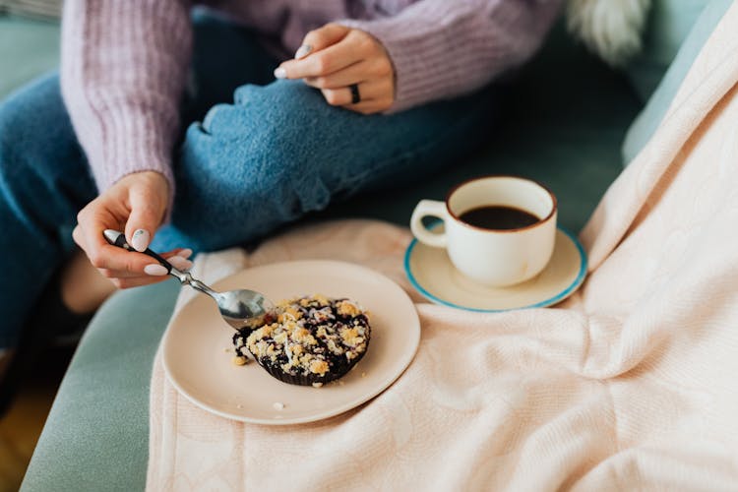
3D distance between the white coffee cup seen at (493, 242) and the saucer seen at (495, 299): 0.058 metres.
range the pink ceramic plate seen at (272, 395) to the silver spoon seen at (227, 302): 0.084 metres.
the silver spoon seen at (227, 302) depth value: 0.806 metres.
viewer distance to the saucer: 0.860 metres.
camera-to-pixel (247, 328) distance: 0.797 metres.
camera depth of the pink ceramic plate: 0.768 metres.
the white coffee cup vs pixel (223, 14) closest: The white coffee cup.
